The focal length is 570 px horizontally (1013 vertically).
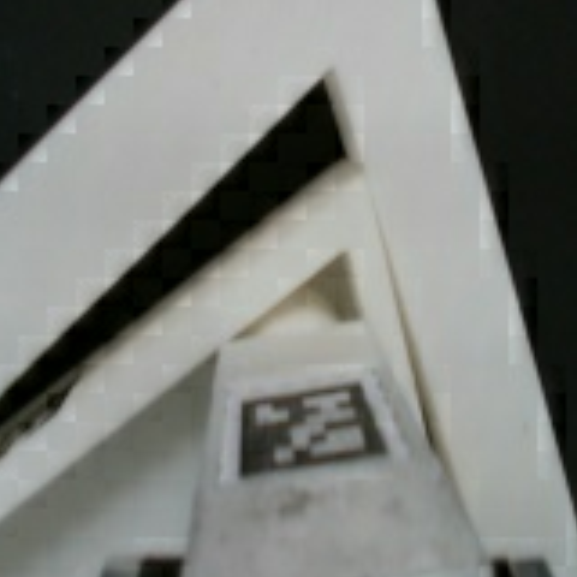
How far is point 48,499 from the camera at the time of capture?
0.145 m

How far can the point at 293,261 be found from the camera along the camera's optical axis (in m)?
0.114

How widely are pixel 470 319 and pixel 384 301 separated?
1.8 centimetres

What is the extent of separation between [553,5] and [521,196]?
2.6 centimetres

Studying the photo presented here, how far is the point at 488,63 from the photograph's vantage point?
13.9 cm

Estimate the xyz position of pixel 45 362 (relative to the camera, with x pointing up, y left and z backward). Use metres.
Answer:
(-0.010, 0.060, -0.139)

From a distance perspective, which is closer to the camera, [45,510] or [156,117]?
[156,117]

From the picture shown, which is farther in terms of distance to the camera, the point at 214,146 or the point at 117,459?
the point at 117,459

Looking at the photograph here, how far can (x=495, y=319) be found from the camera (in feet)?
0.389

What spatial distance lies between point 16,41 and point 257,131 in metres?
0.064

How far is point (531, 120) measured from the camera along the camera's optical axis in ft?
0.463

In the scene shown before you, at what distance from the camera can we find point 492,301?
11.8cm

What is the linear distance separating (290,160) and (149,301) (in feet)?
0.130

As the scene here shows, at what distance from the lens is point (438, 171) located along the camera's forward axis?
114mm

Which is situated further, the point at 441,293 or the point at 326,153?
the point at 326,153

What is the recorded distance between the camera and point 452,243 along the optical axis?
0.380ft

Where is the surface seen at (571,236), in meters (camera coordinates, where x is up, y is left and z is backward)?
(0.007, -0.071, -0.145)

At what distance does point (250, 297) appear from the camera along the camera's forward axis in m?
0.115

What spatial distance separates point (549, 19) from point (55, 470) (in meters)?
0.127

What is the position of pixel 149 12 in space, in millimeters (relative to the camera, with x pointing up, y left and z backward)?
(37, 33, -135)

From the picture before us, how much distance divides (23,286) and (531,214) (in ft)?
0.386
